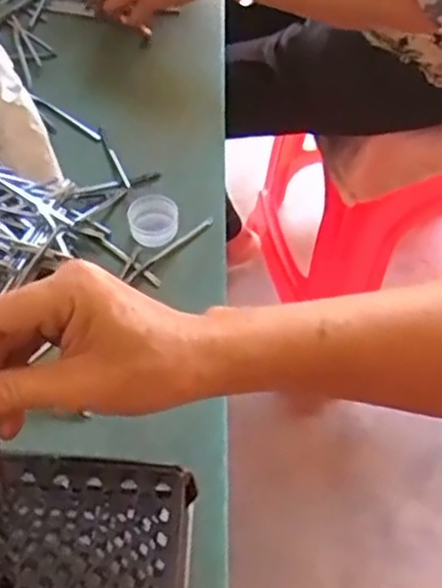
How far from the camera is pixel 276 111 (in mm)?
836

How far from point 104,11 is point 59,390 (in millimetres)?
518

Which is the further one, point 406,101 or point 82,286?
point 406,101

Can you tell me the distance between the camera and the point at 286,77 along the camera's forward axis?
81.6 centimetres

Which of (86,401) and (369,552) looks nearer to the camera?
(86,401)

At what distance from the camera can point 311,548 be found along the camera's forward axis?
1.018 metres

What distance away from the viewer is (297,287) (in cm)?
111.8

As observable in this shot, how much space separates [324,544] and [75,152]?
0.660 metres

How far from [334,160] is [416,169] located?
9.9 cm

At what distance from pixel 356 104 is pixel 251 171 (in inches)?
20.82

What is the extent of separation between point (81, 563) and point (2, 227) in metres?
0.282

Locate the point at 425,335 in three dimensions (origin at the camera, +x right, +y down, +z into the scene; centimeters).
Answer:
(9.8, 1.9, 35.7)

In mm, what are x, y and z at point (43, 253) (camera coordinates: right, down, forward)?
(-134, -31, 527)

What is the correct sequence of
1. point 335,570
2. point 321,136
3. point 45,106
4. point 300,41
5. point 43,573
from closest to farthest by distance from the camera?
point 43,573 < point 45,106 < point 300,41 < point 321,136 < point 335,570

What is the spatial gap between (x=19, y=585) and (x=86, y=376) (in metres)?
0.109

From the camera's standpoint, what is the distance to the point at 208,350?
0.336 metres

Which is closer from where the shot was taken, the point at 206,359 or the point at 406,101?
the point at 206,359

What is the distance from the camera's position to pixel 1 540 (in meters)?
0.354

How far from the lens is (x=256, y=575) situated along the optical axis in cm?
97.1

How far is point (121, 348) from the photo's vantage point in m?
0.320

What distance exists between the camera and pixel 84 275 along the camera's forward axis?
31.3 centimetres

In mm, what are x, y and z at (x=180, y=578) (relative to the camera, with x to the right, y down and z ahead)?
(-20, 134, 356)

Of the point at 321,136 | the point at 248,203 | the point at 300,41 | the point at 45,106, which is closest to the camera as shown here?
the point at 45,106
